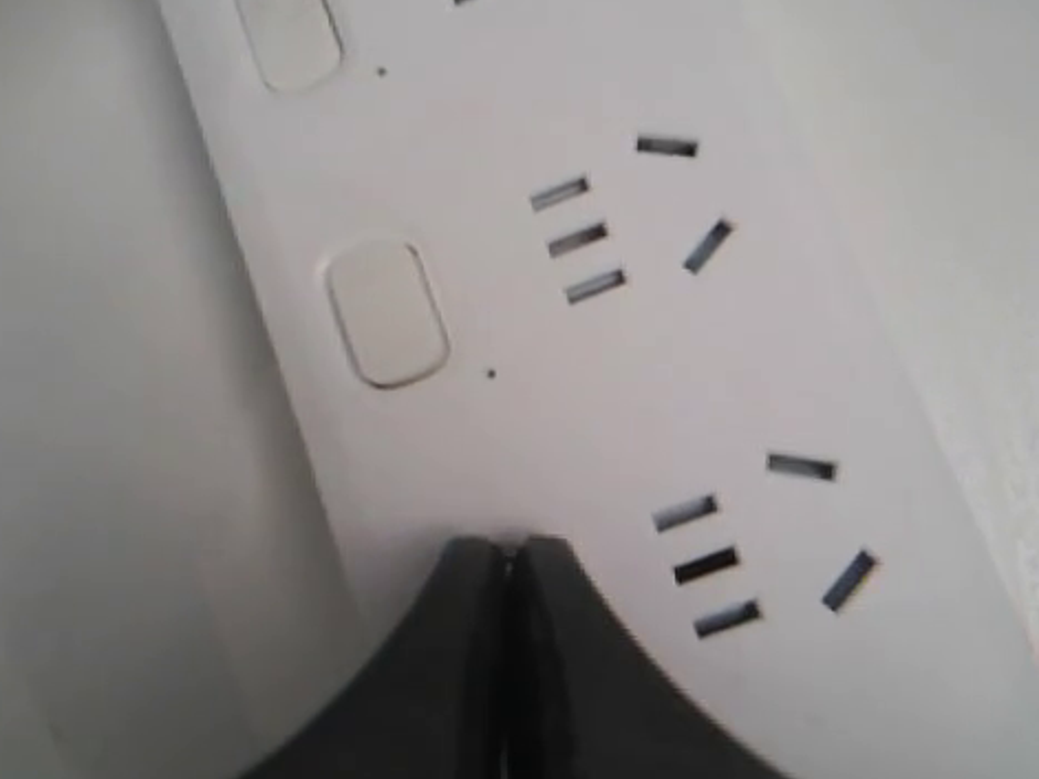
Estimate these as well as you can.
the switch seen at (389, 312) - width (mm): 13
the switch seen at (389, 312) end-to-end length (mm): 19
